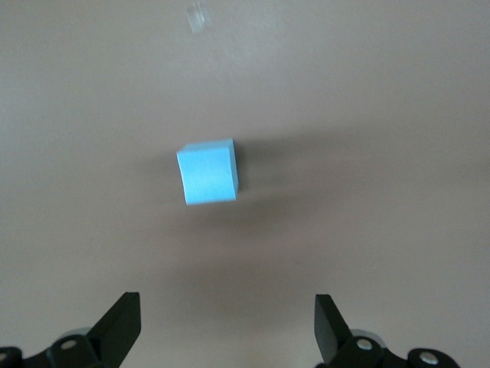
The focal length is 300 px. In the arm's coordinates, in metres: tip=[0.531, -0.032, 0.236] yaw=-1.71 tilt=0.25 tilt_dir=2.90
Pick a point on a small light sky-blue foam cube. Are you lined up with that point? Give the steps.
Small light sky-blue foam cube: pixel (207, 162)
Going straight down, the gripper lands at: (243, 172)
Gap right in the picture ~ -0.037 m
Gap up in the picture ~ 0.031 m
Picture right, in the arm's axes = (cos(yaw), sin(yaw)) = (cos(-1.71), sin(-1.71)) = (-0.139, -0.990)
Picture up, in the arm's axes = (-sin(yaw), cos(yaw)) = (0.990, -0.139)
Move = gap right * picture right + gap up * picture up = -0.037 * (-0.139, -0.990) + 0.031 * (0.990, -0.139) = (0.036, 0.032) m
Target = tip + move = (0.531, -0.032) + (0.036, 0.032) = (0.567, 0.000) m
Distance to move = sqrt(0.036**2 + 0.032**2) = 0.048 m
Lined up (within 0.02 m)? 0.048 >= 0.02, so no
